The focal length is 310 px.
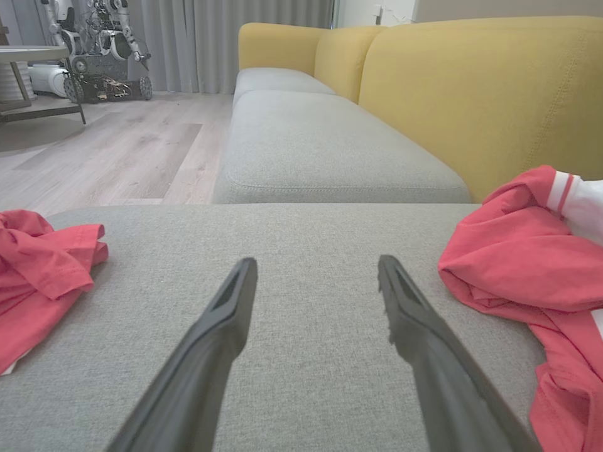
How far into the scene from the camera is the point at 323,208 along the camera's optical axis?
0.449 metres

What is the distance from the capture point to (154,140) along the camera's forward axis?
190.9cm

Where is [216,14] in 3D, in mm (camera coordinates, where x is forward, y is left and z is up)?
(3178, 856, 2139)

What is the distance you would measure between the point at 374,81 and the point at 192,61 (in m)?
2.708

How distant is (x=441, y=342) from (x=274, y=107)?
114.5 cm

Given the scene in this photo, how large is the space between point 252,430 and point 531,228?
0.273 m

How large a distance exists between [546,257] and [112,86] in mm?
3361

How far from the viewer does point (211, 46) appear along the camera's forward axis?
3.310 metres

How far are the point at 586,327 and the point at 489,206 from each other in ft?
0.406

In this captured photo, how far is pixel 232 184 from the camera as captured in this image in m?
0.612

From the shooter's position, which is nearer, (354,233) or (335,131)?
(354,233)

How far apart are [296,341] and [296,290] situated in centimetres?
5.4

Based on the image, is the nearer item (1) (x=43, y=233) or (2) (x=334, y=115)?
(1) (x=43, y=233)

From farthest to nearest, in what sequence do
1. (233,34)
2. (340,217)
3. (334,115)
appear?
(233,34)
(334,115)
(340,217)

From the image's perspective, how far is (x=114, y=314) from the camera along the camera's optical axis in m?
0.249

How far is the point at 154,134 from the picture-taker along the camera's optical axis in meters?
2.026

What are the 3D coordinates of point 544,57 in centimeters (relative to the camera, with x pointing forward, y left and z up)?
(55.7, -46.4, 32.3)

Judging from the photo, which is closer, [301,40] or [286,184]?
[286,184]

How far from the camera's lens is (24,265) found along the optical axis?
23.9 cm

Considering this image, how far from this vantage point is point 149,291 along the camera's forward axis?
0.889 feet

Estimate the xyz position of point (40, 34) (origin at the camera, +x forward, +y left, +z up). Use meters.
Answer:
(2.961, 2.484, 1.831)

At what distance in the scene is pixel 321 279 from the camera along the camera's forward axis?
0.290 m

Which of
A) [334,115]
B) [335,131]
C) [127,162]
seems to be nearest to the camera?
[335,131]
